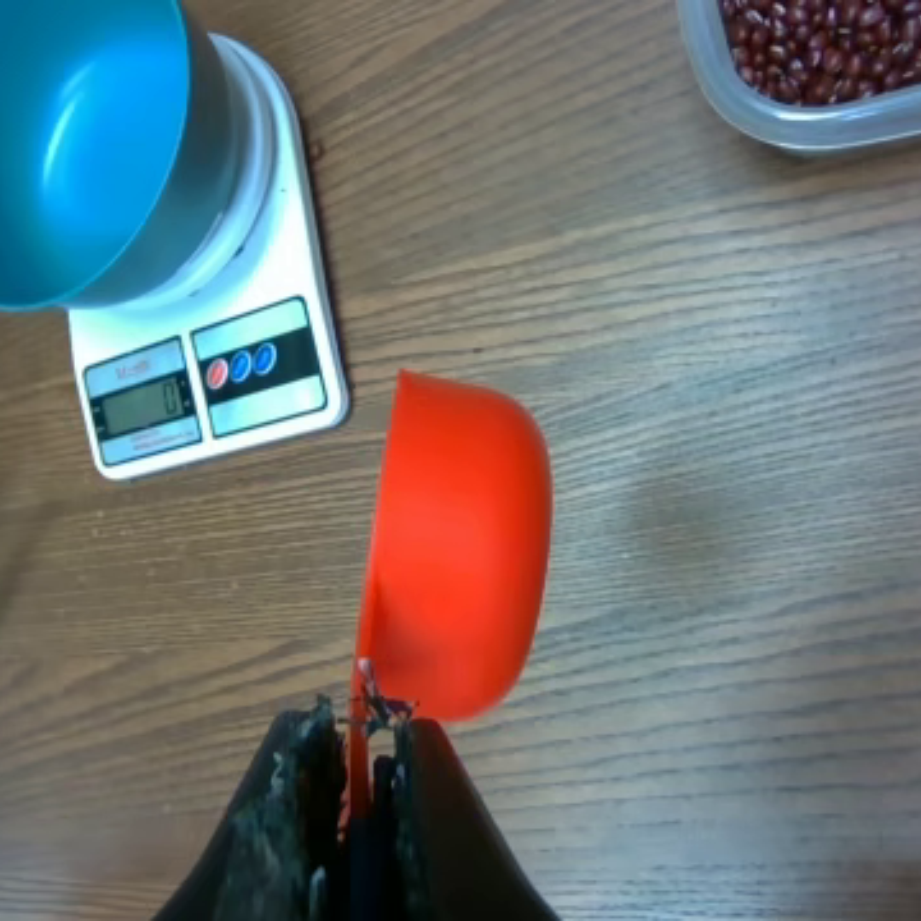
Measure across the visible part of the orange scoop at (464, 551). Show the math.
Actual size ~ 2.7 cm
Edges: (372, 538), (546, 564)
Size in pixels = sqrt((546 - 372)**2 + (564 - 538)**2) = 176 px
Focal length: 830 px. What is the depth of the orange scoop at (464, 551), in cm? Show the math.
Distance = focal length * actual size / size in pixels = 830 * 2.7 / 176 = 12.7 cm
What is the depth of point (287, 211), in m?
0.395
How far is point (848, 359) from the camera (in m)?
0.312
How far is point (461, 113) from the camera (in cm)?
38.4
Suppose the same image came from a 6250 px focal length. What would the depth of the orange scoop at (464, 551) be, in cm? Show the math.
Distance = focal length * actual size / size in pixels = 6250 * 2.7 / 176 = 95.9 cm
